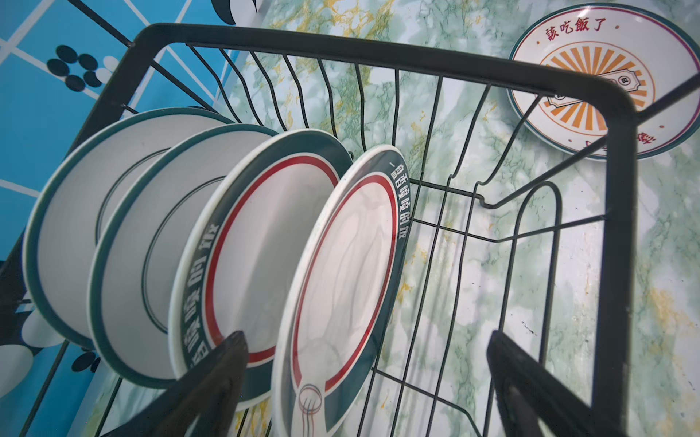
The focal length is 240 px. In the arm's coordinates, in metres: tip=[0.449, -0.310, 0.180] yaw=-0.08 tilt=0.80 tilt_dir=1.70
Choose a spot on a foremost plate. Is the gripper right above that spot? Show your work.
Foremost plate: pixel (348, 272)
Spot straight below the gripper: (396, 308)
Offset right in the image ≈ -0.022 m
Offset up in the image ≈ 0.028 m
Image right, in the arm's axes = (cos(yaw), sin(yaw)) = (cos(-0.08), sin(-0.08)) = (0.997, -0.080)
Image up, in the arm's axes = (-sin(yaw), cos(yaw)) = (0.080, 0.997)
Move = offset right × image right + offset up × image up = -0.022 × (0.997, -0.080) + 0.028 × (0.080, 0.997) = (-0.020, 0.030) m
Target = tip + move = (0.449, -0.310) + (-0.020, 0.030) = (0.429, -0.280) m
Distance to move = √((-0.020)² + 0.030²) = 0.036 m
Lined up (within 0.02 m)? 0.036 ≥ 0.02, so no
